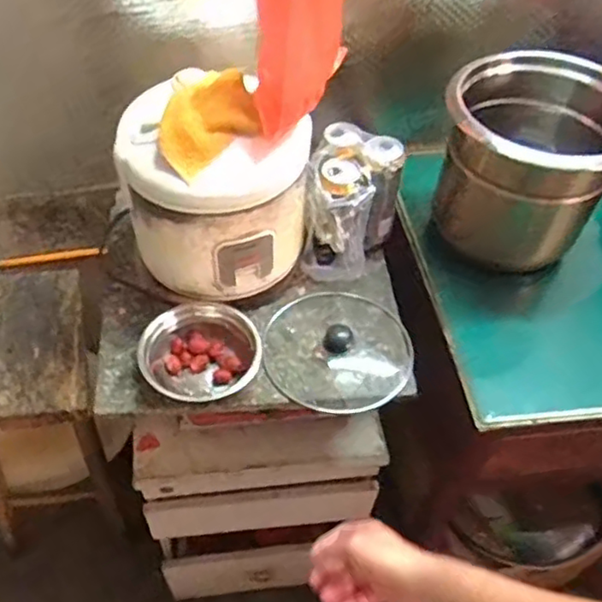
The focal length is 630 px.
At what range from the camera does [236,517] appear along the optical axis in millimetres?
1117

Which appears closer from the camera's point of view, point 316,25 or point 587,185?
point 316,25

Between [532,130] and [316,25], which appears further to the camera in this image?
[532,130]

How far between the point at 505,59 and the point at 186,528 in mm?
934

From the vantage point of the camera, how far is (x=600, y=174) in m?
0.96

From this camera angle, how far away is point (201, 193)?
816mm

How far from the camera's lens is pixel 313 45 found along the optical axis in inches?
32.38

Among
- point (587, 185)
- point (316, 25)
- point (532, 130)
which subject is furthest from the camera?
point (532, 130)

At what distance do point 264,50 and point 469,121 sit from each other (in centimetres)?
31.0

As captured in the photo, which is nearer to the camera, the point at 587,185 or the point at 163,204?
the point at 163,204

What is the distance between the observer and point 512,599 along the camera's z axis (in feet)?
1.58

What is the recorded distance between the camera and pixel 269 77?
2.623ft

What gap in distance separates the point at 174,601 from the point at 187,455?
0.57 m

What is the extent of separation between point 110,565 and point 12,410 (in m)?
0.64

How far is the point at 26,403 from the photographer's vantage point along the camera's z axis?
99.4 cm

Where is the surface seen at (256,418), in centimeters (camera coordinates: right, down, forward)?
(-7.9, 20.0, 102.5)

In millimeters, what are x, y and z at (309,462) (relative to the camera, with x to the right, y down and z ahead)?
(11, 272, 1022)

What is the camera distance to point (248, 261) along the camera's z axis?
92.8cm

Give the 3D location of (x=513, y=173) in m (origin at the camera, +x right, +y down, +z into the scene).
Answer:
(0.281, -0.163, 0.918)

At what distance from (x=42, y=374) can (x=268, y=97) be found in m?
0.59

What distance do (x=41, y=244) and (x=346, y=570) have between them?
38.03 inches

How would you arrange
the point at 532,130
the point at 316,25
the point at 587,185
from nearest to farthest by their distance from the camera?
the point at 316,25 → the point at 587,185 → the point at 532,130

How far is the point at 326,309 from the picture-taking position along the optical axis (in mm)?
999
